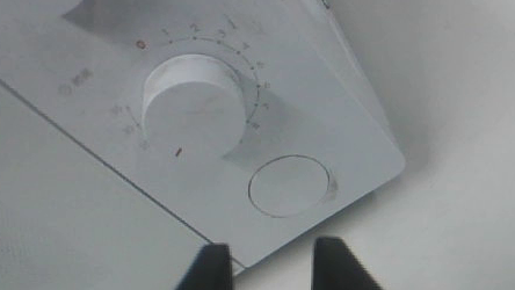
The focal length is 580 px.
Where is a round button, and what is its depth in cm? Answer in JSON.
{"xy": [291, 186], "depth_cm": 24.7}
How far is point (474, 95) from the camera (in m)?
0.284
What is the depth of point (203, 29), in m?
0.199
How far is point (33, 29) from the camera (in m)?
0.193
